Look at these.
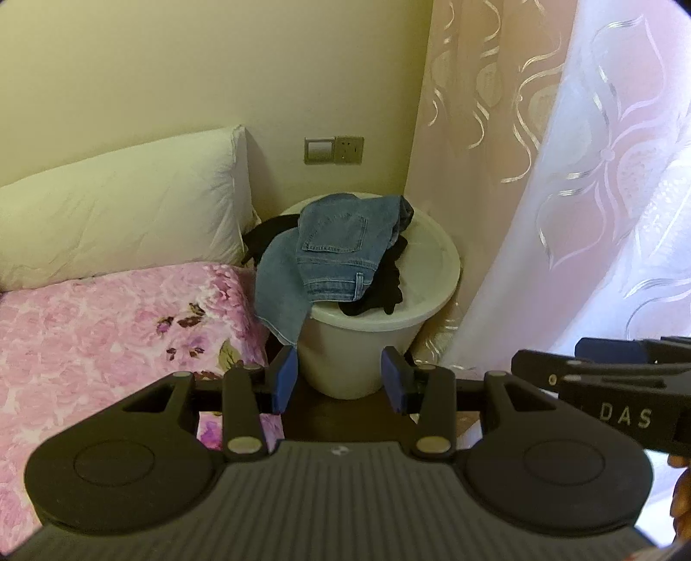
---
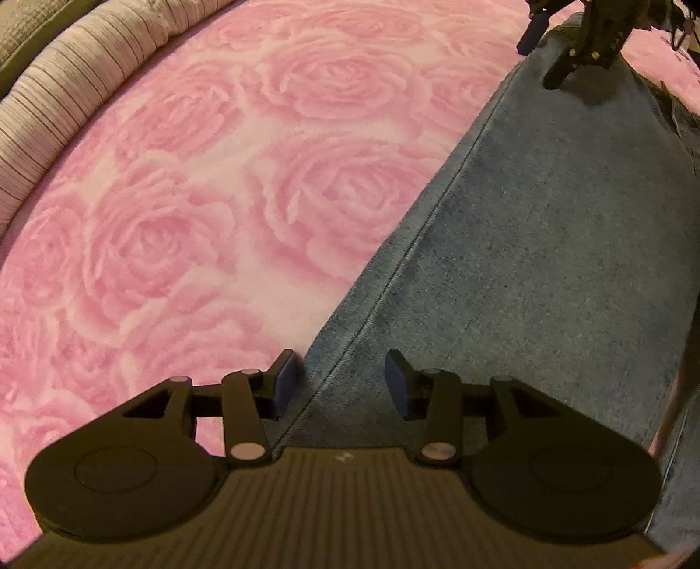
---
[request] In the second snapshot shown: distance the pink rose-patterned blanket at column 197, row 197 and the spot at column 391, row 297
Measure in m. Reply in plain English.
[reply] Close to 0.122 m.
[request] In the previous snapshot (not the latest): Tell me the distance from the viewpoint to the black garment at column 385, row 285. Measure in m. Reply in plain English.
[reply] That's 0.616 m.
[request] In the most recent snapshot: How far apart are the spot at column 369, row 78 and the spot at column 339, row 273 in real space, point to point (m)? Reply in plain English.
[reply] Around 0.146 m.
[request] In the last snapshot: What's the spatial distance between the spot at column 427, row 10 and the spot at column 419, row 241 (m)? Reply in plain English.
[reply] It comes to 0.268 m.
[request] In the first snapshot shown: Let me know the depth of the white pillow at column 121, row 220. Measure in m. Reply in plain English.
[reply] The white pillow at column 121, row 220 sits about 0.624 m away.
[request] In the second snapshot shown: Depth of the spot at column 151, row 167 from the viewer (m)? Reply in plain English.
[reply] Roughly 0.179 m.
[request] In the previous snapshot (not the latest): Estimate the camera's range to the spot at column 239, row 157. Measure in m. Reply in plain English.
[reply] That's 0.732 m.
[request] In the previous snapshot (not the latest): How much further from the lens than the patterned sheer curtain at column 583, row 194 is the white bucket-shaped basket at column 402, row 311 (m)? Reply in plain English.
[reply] Something like 0.295 m.
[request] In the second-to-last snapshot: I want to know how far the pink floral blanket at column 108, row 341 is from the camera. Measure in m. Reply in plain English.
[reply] The depth is 0.554 m.
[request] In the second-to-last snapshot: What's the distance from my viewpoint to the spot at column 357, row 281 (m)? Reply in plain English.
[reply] Roughly 0.575 m.
